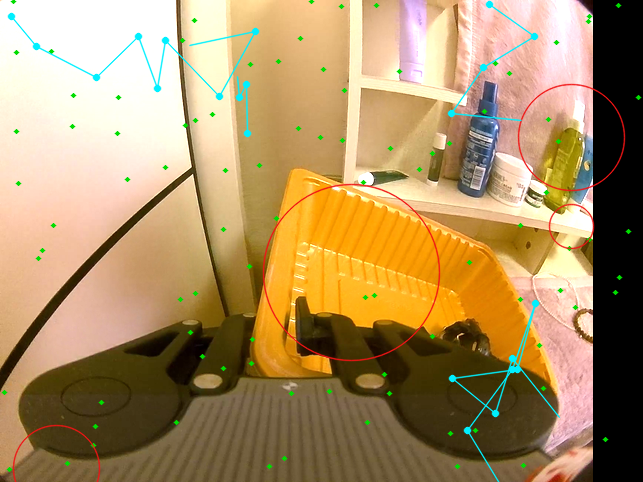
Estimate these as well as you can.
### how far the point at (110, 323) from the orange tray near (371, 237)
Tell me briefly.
That's roughly 30cm.

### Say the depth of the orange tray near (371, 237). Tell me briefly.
Its depth is about 29cm.

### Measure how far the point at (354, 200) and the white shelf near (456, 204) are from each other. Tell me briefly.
About 15cm apart.

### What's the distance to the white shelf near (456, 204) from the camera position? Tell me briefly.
31cm or so.

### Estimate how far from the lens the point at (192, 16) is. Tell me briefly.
Depth: 27cm.

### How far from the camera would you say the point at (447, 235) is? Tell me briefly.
Somewhere near 28cm.

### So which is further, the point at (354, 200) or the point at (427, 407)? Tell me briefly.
Probably the point at (354, 200).

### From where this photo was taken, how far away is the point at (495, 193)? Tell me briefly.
Maybe 31cm.

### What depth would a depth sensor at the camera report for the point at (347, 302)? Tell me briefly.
It's about 25cm away.

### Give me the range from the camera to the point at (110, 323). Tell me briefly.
25cm, roughly.

